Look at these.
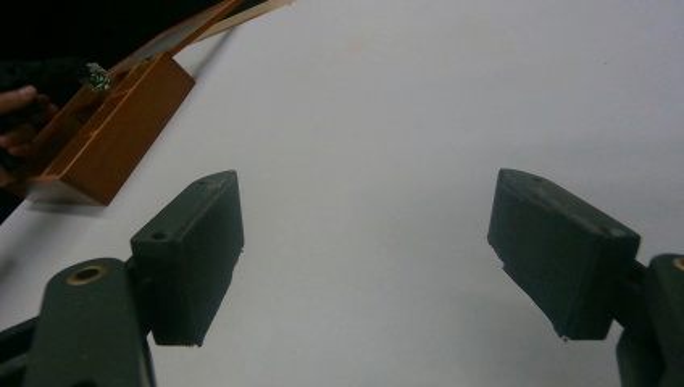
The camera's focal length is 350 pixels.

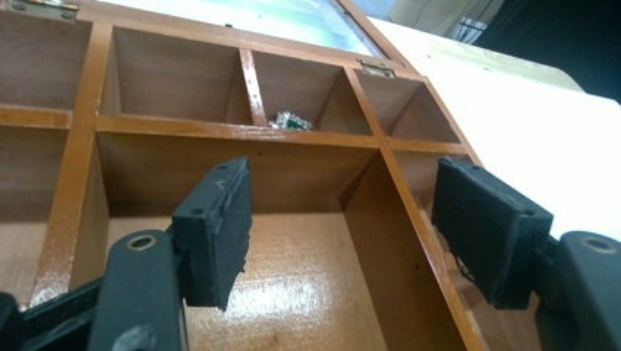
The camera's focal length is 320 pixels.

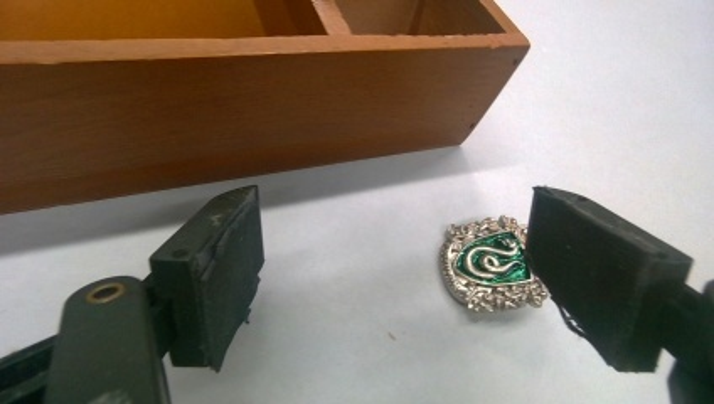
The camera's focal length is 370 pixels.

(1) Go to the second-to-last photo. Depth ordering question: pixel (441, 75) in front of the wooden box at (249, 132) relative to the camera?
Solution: no
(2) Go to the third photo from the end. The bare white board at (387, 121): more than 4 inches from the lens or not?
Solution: yes
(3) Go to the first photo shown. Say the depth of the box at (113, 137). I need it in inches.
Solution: Depth: 14.7 inches.
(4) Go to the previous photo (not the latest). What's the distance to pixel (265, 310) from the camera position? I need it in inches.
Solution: Looks like 5.6 inches.
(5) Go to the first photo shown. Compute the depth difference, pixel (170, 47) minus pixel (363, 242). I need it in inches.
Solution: Estimated 10.6 inches.
